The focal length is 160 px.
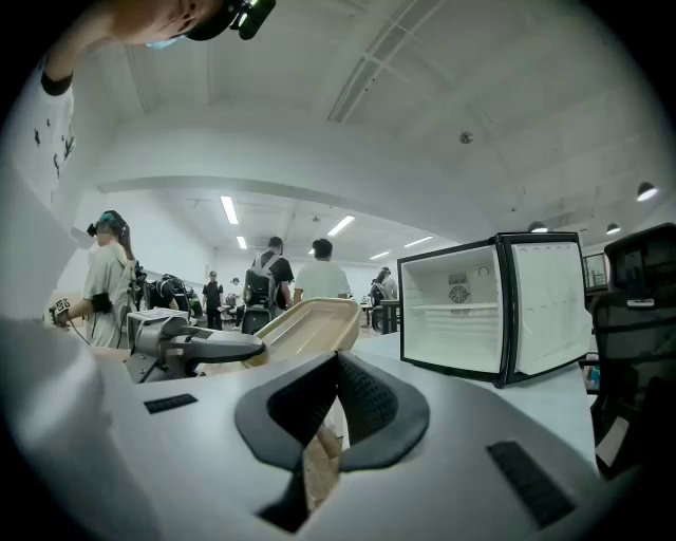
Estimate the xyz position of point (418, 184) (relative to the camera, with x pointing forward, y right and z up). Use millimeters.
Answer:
(2098, 1198, 1299)

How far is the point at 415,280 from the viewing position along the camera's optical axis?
2.334 ft

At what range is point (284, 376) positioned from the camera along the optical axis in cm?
7.0

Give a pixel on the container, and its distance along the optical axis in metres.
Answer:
[307,328], 0.211 metres

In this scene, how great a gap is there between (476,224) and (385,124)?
263.3 cm

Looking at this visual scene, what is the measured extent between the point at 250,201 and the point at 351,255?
309.5 centimetres

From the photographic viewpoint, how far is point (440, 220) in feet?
7.681

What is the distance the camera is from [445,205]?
7.565 feet

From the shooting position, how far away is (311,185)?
4.902ft

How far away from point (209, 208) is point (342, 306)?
4168mm

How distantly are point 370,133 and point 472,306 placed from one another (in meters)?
2.550

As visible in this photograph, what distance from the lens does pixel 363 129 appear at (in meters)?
1.857

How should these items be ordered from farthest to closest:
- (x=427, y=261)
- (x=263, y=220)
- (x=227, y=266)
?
1. (x=227, y=266)
2. (x=263, y=220)
3. (x=427, y=261)

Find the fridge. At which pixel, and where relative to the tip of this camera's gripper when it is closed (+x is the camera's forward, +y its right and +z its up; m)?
(476, 308), offset (0.342, 0.486, -0.079)

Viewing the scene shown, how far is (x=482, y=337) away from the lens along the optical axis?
20.35 inches

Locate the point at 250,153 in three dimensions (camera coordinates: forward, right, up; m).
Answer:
(1.294, -0.904, 1.192)

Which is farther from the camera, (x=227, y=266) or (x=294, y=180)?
(x=227, y=266)

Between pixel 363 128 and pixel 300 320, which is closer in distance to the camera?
pixel 300 320

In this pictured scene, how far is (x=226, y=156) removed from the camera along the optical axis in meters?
1.209
